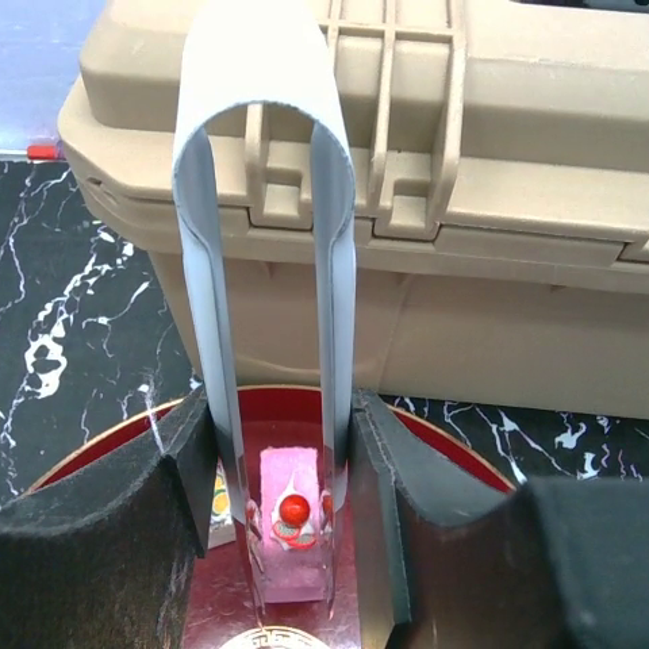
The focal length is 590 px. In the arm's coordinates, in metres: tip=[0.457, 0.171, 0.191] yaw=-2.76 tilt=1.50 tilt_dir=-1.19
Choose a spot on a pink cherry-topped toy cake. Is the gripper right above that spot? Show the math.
Pink cherry-topped toy cake: at (291, 519)
Going straight down, the gripper lands at: (282, 399)
Gap right in the image ≈ 0.000 m
Gap up in the image ≈ 0.011 m (measured parallel to the ground, though from here the point appears below the landing spot)
Image right, in the arm's axes = (cos(yaw), sin(yaw)) = (cos(-2.76), sin(-2.76)) = (-0.928, -0.372)
Image up, in the arm's axes = (-sin(yaw), cos(yaw)) = (0.372, -0.928)
Move = gap right · image right + gap up · image up = 0.000 · (-0.928, -0.372) + 0.011 · (0.372, -0.928) = (0.004, -0.010) m
Target = tip + move = (0.457, 0.171) + (0.004, -0.010) = (0.461, 0.161) m
Distance to move = √(0.004² + (-0.010)²) = 0.011 m
Lined up (within 0.02 m)? 0.011 < 0.02, so yes
